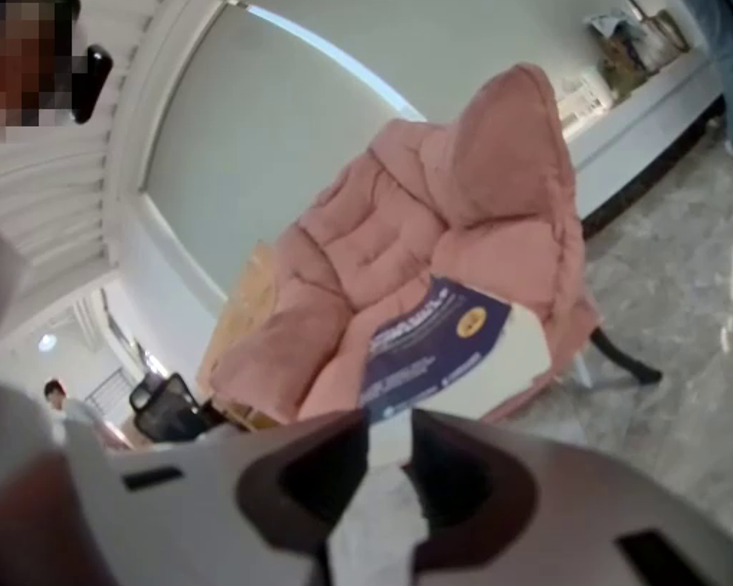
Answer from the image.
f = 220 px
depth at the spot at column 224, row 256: 1369 millimeters
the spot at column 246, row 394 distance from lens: 267 millimeters
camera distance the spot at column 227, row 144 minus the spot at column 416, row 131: 556 millimeters
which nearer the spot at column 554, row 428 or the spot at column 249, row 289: the spot at column 554, row 428
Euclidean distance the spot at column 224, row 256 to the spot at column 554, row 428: 1818 millimeters
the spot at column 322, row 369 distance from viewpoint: 334 millimeters
